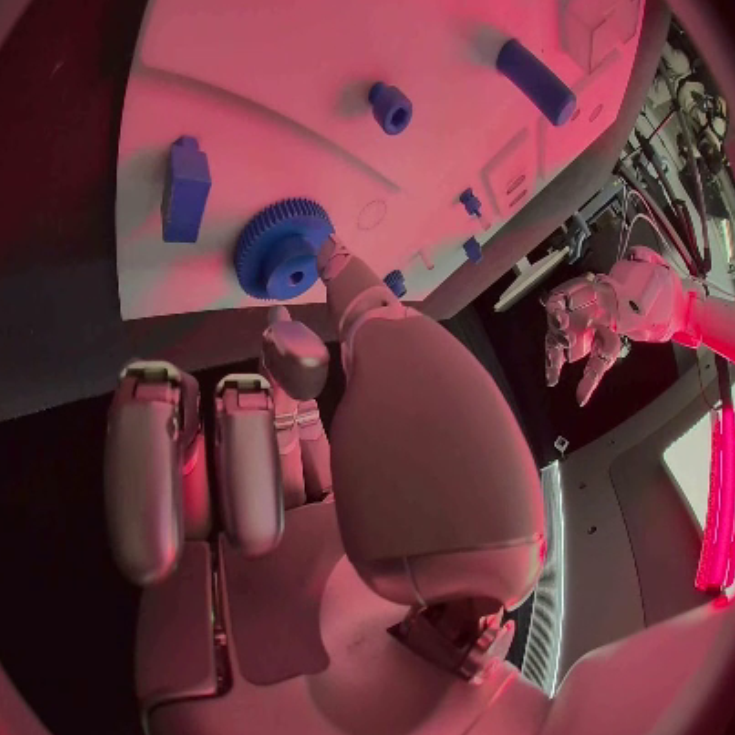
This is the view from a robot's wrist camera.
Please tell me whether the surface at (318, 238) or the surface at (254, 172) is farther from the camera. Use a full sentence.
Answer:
Of the pair the surface at (318, 238) and the surface at (254, 172), the one farther out is the surface at (318, 238).
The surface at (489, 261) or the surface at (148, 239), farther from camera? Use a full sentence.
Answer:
Between the surface at (489, 261) and the surface at (148, 239), the one lying at greater depth is the surface at (489, 261).
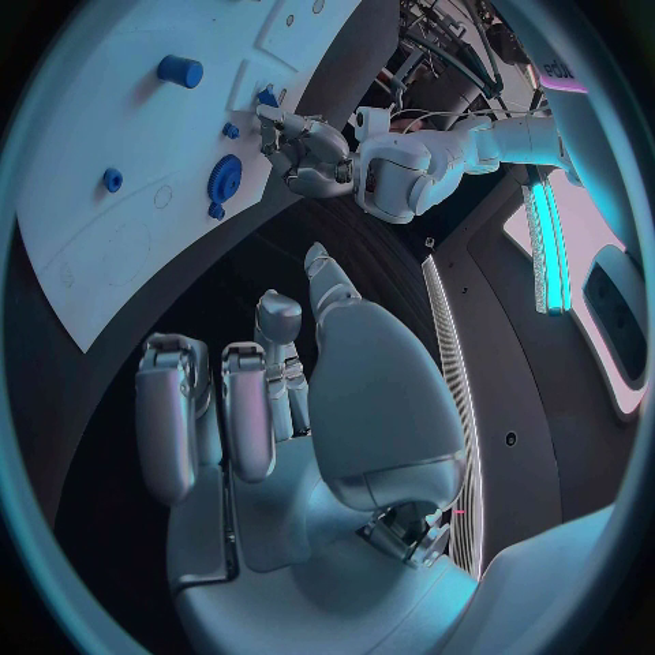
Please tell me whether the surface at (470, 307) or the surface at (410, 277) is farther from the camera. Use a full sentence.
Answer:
Of the pair the surface at (470, 307) and the surface at (410, 277), the one farther out is the surface at (410, 277).
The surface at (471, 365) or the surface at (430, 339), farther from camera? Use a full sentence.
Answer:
Between the surface at (471, 365) and the surface at (430, 339), the one lying at greater depth is the surface at (430, 339).
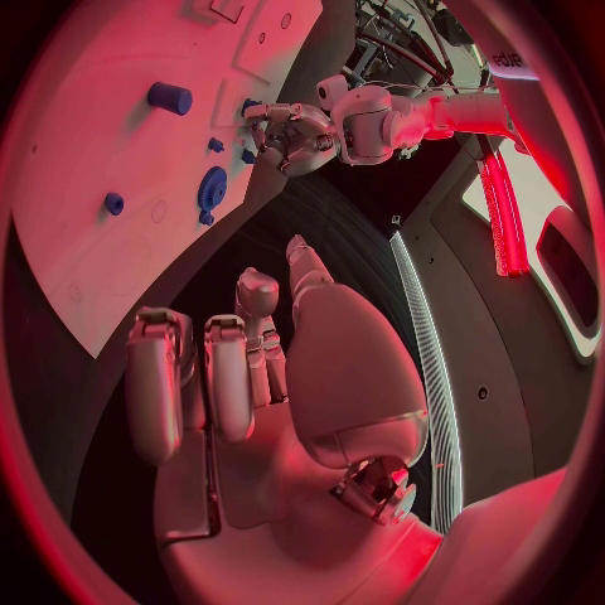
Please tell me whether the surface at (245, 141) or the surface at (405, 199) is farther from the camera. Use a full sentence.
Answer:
Of the pair the surface at (245, 141) and the surface at (405, 199), the one farther out is the surface at (405, 199).
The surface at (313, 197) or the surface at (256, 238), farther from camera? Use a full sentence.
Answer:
Between the surface at (313, 197) and the surface at (256, 238), the one lying at greater depth is the surface at (313, 197).
